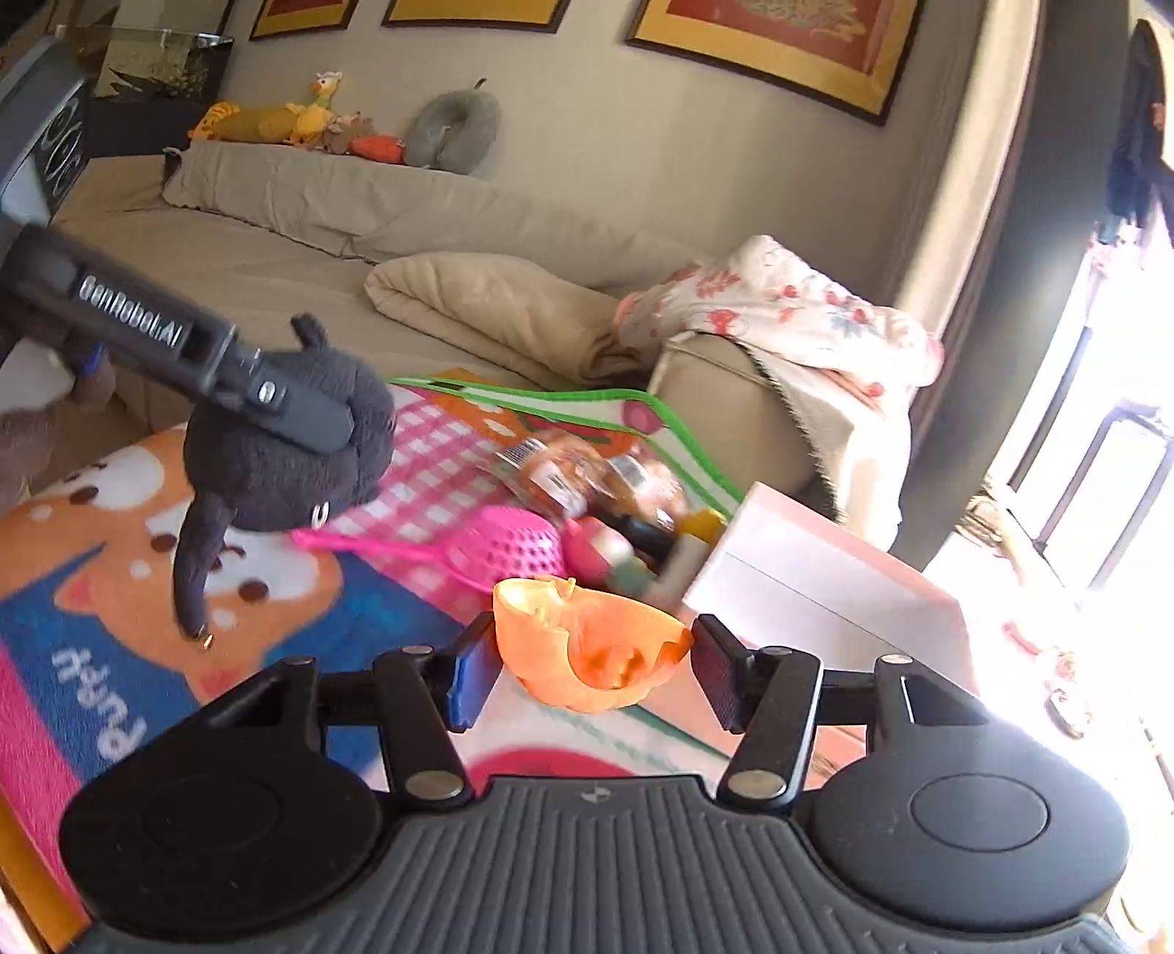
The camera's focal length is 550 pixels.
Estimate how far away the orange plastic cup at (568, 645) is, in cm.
12.4
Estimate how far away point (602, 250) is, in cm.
109.7
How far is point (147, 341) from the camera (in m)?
0.095
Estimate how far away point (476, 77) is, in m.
1.236
